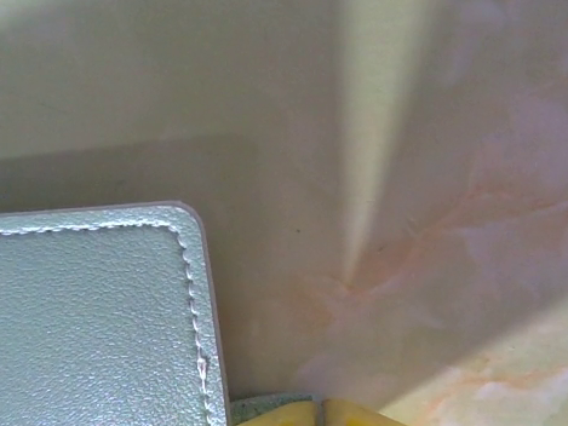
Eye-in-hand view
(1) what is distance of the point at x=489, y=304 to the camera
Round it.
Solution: Approx. 9cm
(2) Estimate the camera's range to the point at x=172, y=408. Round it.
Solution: Approx. 8cm
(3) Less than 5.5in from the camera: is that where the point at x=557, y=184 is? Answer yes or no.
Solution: Yes
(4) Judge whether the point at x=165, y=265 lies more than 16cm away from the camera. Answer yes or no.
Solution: No
